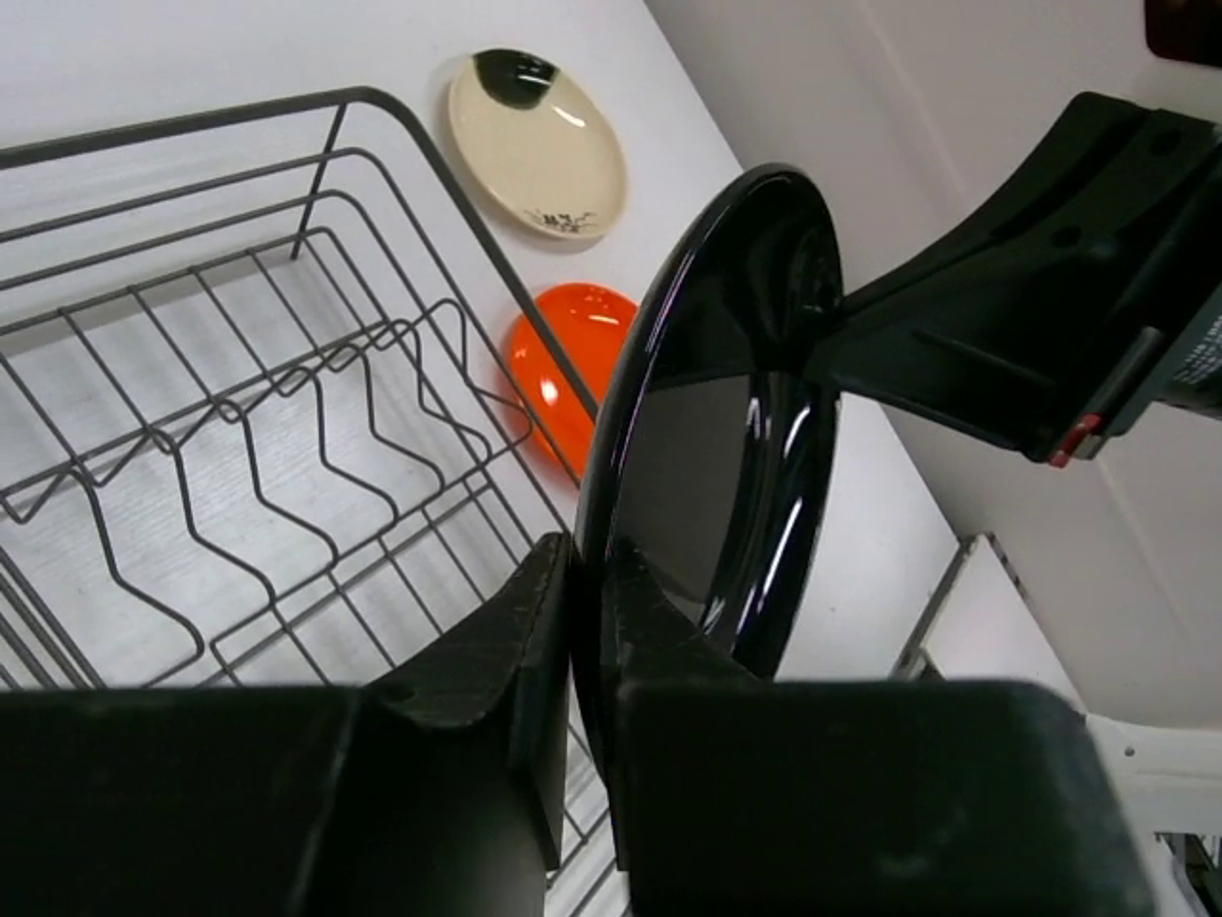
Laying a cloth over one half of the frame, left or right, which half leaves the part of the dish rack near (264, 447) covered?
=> Left.
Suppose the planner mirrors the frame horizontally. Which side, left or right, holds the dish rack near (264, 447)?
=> Right.
